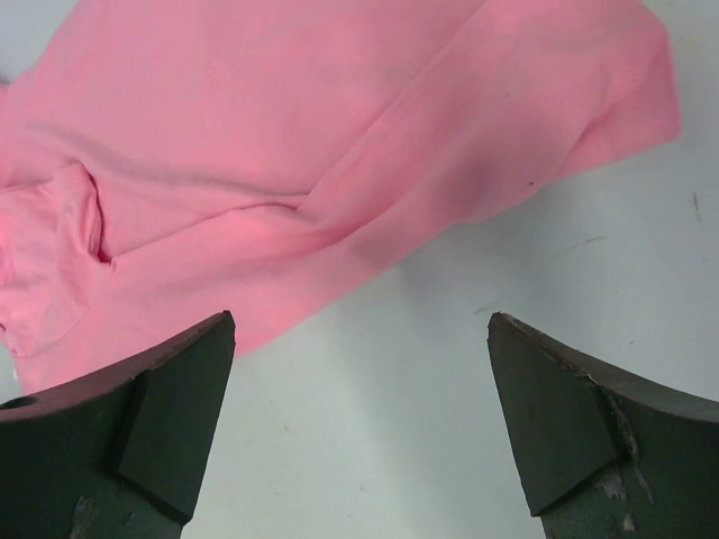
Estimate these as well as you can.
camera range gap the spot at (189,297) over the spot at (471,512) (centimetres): 8.7
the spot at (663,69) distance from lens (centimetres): 18.1
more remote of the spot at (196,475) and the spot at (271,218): spot at (271,218)
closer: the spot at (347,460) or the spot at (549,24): spot at (549,24)
